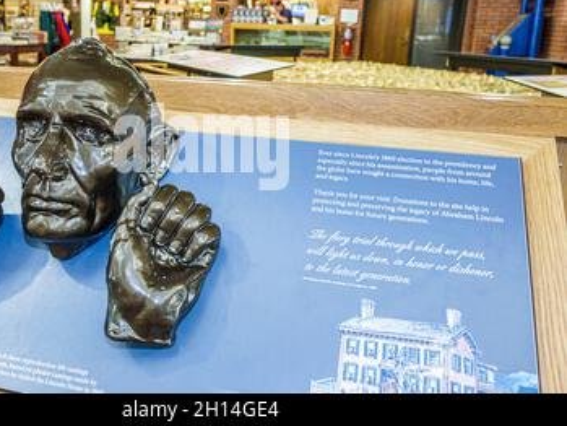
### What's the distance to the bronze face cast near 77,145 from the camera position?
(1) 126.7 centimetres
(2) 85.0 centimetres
(2)

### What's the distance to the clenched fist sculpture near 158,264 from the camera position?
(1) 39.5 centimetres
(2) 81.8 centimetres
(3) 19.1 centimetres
(2)

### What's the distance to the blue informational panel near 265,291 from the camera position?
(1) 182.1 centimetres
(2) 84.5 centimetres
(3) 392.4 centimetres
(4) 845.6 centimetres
(2)

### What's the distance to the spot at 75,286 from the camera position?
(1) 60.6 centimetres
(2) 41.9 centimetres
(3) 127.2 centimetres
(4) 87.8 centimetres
(4)

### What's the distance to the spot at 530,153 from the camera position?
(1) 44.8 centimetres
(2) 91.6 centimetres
(2)

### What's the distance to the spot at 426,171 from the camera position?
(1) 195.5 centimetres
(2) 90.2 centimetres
(2)

